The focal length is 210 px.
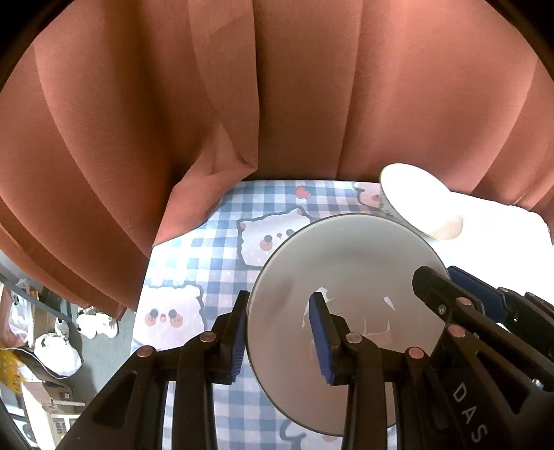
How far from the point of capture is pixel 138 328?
0.610 feet

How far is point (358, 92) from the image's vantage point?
0.586ft

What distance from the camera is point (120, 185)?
0.718ft

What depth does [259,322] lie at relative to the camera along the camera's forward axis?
96 mm

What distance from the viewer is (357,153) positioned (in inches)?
10.34

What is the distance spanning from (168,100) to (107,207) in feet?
0.533

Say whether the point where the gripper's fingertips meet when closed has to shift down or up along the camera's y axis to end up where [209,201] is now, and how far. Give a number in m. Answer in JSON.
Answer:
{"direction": "up", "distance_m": 0.082}

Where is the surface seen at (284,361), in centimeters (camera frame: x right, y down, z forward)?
(0.3, 6.2, 9.8)

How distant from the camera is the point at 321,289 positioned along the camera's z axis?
12.7cm

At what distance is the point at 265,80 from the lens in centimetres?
15.5

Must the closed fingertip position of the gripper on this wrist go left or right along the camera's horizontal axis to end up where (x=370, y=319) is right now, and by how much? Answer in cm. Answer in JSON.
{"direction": "right", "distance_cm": 6.0}

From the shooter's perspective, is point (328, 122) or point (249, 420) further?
point (328, 122)

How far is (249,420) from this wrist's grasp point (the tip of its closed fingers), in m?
0.132

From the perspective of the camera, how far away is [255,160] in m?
0.217

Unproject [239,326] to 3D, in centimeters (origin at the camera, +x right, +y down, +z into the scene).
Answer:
(-1.6, 3.6, 8.4)

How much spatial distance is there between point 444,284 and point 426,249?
1.21 inches

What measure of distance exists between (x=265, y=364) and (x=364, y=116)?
262 mm

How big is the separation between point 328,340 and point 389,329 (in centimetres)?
7.4

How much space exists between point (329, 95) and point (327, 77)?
0.84 inches

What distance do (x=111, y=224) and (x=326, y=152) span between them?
0.331 metres

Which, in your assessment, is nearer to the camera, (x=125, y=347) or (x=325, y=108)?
(x=325, y=108)

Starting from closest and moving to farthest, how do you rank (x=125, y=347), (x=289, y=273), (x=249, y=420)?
(x=289, y=273) < (x=249, y=420) < (x=125, y=347)

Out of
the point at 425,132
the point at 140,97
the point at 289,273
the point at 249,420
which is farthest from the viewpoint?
the point at 425,132

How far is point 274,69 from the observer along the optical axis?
0.146 m

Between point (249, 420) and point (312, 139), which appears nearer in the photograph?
point (249, 420)

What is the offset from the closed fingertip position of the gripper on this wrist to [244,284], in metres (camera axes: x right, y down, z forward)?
(-0.036, 0.010, 0.090)

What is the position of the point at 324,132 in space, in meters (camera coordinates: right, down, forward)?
(0.054, -0.129, 0.222)
